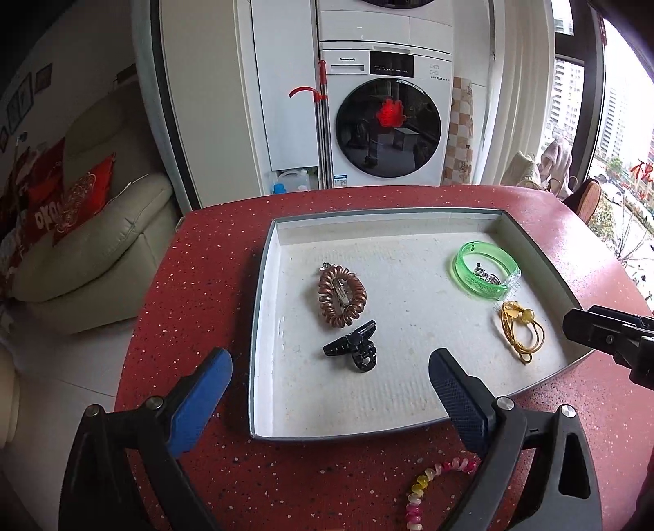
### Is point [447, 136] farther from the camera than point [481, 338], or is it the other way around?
Point [447, 136].

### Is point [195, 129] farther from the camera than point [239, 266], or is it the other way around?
Point [195, 129].

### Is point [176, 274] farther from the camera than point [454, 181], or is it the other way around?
Point [454, 181].

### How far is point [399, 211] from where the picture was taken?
10.4 inches.

